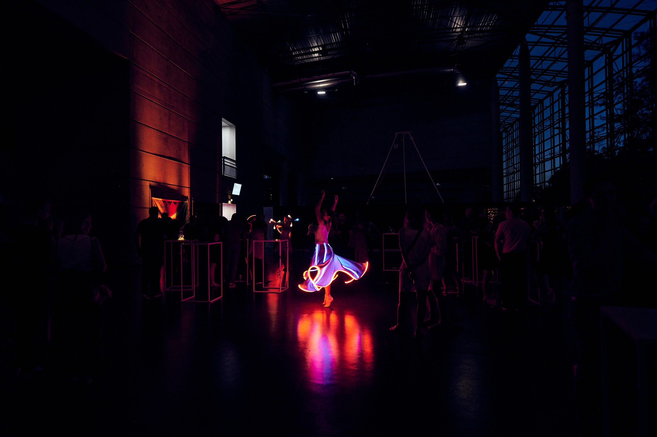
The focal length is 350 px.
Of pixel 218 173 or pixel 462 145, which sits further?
pixel 462 145

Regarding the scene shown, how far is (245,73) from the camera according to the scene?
18.9m

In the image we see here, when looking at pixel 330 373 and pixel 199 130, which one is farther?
pixel 199 130

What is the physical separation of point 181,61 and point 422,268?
1326 cm

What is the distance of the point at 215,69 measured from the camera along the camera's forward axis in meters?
16.1

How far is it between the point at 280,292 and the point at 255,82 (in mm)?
15586

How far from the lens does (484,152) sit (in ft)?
79.8

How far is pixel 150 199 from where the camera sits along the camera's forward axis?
11.8 metres

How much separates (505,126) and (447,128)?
551 inches

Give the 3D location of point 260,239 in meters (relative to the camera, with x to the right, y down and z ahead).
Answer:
(-1.70, 0.52, 8.88)

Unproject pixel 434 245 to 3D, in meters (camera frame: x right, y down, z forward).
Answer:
(1.53, 0.39, 5.10)

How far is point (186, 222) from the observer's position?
45.8 ft

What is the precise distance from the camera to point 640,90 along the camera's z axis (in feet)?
49.4

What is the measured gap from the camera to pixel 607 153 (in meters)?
17.3

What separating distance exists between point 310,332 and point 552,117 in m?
26.8

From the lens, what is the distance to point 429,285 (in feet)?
15.7

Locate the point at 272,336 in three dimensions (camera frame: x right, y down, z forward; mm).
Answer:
(-766, 1629, 4855)

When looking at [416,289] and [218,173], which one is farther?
[218,173]

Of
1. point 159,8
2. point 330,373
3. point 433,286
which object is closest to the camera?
point 330,373

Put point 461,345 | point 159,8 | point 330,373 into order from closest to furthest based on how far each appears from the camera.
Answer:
point 330,373, point 461,345, point 159,8

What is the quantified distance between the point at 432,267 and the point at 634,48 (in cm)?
1748

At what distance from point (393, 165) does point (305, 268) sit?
16004mm

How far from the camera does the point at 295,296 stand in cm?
777
